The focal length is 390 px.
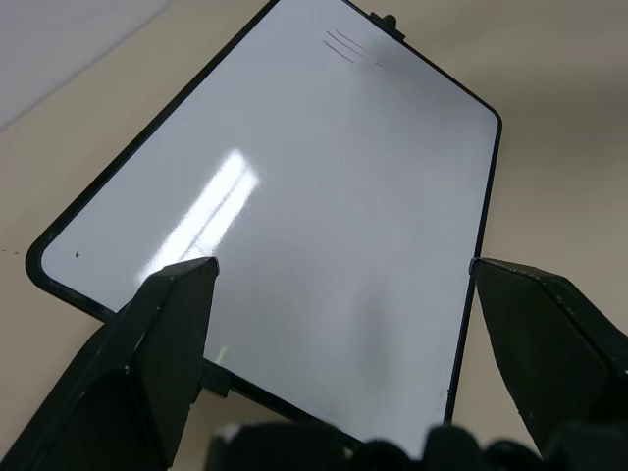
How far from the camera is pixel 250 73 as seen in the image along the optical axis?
7.92 inches

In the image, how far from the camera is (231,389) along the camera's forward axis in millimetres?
134

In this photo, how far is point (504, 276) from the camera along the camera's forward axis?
0.285 feet

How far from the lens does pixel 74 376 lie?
5.7 cm

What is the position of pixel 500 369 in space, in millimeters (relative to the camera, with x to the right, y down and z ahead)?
(43, 30, 88)

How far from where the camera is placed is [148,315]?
0.214 ft

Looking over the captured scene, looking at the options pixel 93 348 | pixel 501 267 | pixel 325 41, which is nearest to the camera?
pixel 93 348

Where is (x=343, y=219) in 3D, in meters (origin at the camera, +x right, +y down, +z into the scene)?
(0.014, -0.009, 0.189)

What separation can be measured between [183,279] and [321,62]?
19.5cm

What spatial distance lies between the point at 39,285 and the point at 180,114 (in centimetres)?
9.0

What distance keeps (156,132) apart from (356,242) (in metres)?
0.101

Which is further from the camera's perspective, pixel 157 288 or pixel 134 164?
pixel 134 164

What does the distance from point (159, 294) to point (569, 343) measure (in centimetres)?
7.2

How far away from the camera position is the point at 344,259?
179 mm

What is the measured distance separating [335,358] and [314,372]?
1.1 cm

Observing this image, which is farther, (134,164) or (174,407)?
(134,164)

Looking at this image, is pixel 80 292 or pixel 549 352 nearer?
pixel 549 352

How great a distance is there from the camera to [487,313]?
0.310 feet

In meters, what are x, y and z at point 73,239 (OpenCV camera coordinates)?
(-0.083, 0.001, 0.132)

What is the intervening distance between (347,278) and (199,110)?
4.03 inches

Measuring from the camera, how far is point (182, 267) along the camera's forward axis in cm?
8.9

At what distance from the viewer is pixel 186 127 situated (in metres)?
0.170

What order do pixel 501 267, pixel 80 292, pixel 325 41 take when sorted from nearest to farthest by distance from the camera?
pixel 501 267 < pixel 80 292 < pixel 325 41
